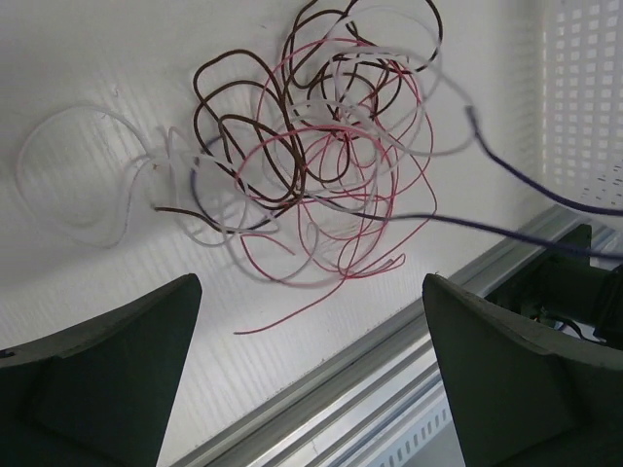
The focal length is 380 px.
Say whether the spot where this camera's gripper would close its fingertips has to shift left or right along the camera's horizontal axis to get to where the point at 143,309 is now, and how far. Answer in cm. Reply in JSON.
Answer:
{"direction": "left", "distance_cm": 4.2}

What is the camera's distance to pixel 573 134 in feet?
1.106

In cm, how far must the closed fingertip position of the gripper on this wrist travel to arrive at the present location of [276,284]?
10.1

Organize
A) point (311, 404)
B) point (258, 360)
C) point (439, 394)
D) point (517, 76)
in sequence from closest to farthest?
point (258, 360) → point (311, 404) → point (517, 76) → point (439, 394)

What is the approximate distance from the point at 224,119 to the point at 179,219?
6.0cm

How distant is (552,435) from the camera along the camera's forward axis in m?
0.068

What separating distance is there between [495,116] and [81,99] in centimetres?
31.8

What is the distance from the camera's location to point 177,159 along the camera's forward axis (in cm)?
19.9

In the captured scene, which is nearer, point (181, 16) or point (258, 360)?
point (181, 16)

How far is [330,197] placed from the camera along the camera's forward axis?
0.254m

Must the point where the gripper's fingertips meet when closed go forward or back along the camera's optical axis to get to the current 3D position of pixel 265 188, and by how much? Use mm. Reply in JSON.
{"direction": "forward", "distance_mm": 79}

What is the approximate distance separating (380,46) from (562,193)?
26.3 centimetres

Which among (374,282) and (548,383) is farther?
(374,282)

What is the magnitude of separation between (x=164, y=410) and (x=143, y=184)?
0.386 ft

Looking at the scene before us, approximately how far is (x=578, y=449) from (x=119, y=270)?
19.7 centimetres

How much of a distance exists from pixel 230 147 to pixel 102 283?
0.321 feet

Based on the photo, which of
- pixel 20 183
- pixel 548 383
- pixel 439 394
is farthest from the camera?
pixel 439 394

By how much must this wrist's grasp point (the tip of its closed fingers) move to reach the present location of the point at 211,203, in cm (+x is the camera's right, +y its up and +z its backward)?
(-4.8, 4.0, -6.4)

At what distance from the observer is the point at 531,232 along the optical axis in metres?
0.407

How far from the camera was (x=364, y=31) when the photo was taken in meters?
0.238

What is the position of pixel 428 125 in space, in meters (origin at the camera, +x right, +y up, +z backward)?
(0.099, 0.091, -0.287)

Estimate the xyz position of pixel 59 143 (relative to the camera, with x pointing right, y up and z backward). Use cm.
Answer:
(-10.9, 4.6, -17.2)

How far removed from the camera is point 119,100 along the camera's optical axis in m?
0.179

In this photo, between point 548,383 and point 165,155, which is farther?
point 165,155

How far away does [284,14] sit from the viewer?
209mm

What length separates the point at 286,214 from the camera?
24.0 centimetres

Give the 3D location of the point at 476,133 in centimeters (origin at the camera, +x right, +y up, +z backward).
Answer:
(15.2, 9.6, -32.0)
